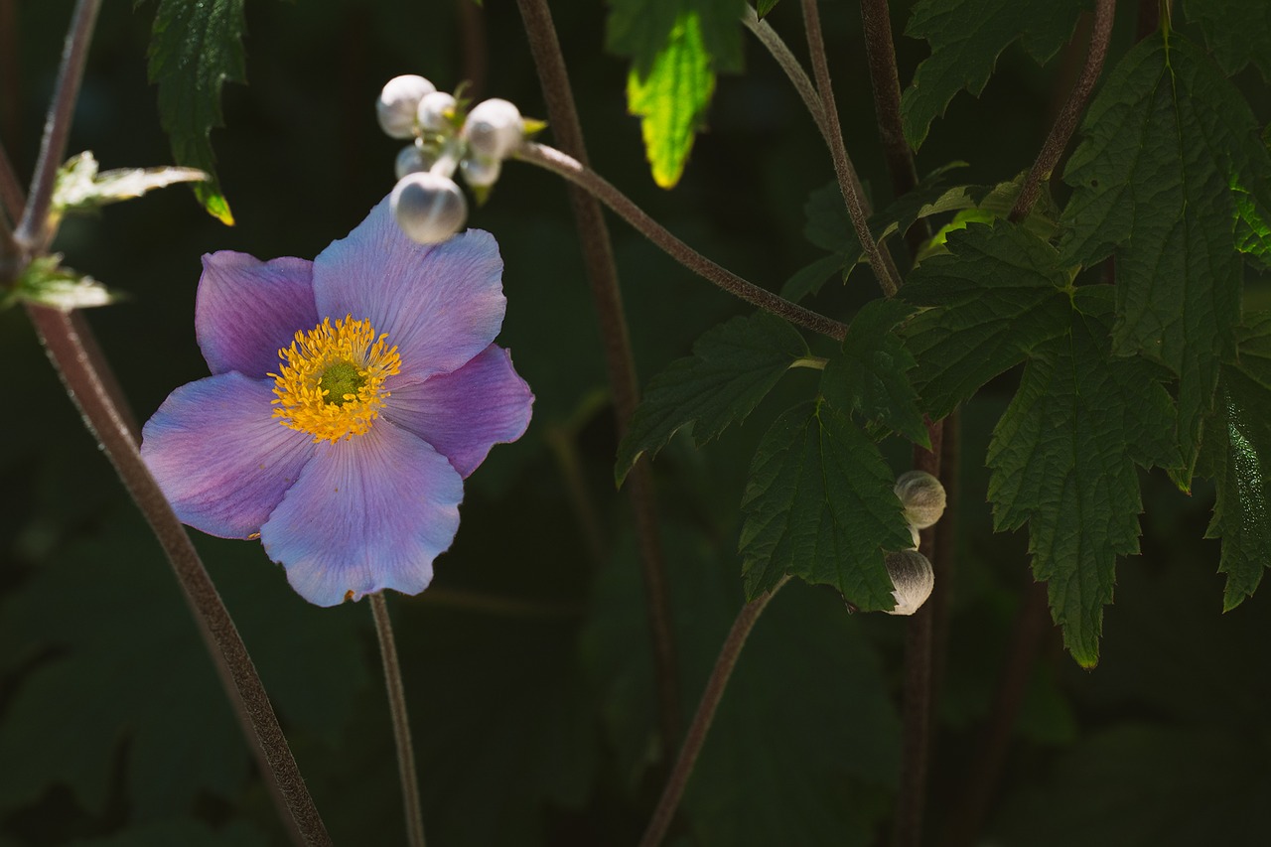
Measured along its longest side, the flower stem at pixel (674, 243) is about 0.053 metres.
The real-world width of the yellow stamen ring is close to 0.018 metres.
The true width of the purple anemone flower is 0.060 metres.
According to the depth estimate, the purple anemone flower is 0.300 metres from the camera.
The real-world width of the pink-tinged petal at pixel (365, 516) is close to 0.029 metres.
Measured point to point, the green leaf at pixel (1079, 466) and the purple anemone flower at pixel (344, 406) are 0.111 metres apart.
